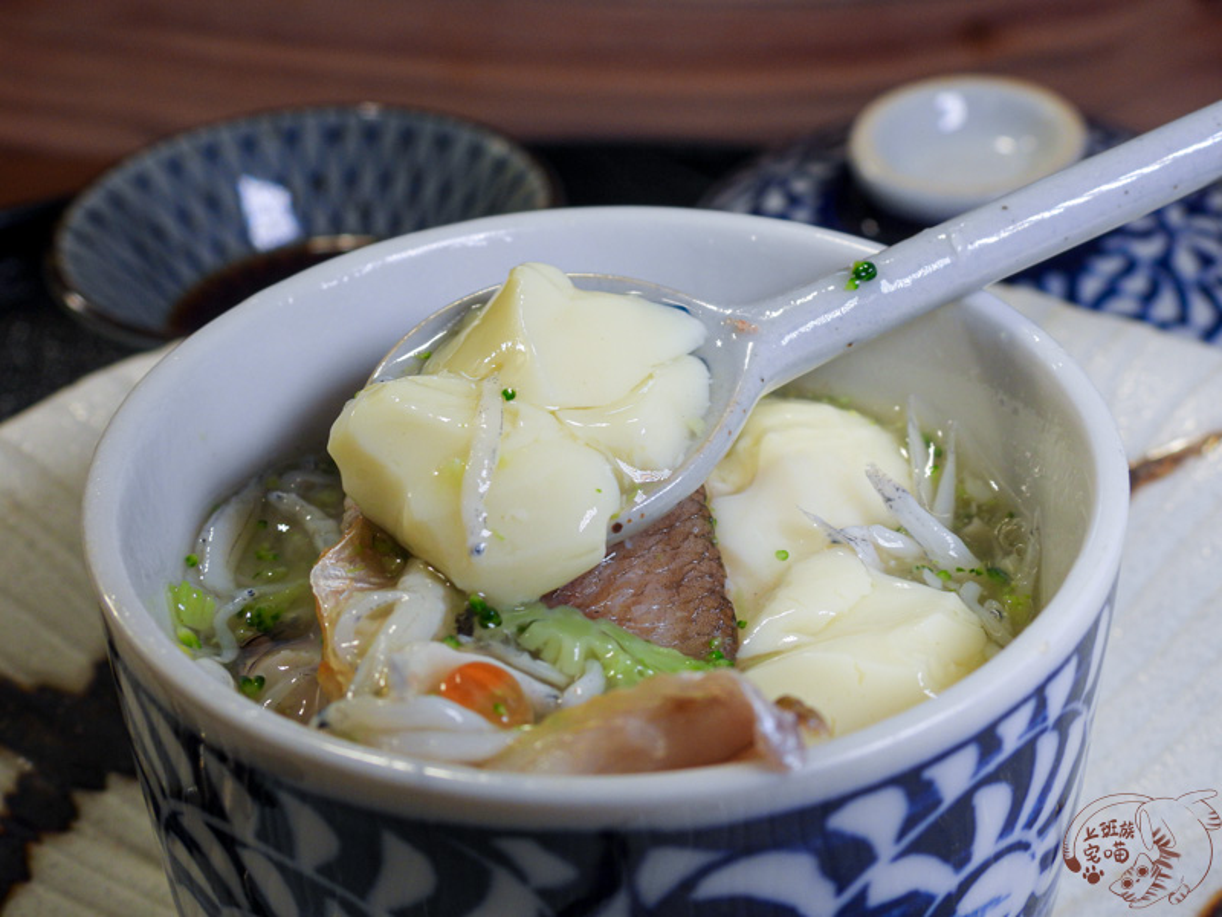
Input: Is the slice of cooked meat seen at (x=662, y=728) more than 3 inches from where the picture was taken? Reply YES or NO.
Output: YES.
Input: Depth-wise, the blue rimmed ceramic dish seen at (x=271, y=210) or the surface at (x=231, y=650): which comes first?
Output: The surface at (x=231, y=650).
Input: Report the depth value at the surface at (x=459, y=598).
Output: Approximately 6.8 inches.
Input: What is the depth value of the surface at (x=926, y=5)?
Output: Approximately 17.2 inches.
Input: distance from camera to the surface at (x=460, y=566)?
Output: Approximately 6.7 inches.
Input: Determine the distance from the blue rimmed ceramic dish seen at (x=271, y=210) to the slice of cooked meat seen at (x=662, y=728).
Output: Approximately 9.0 inches.
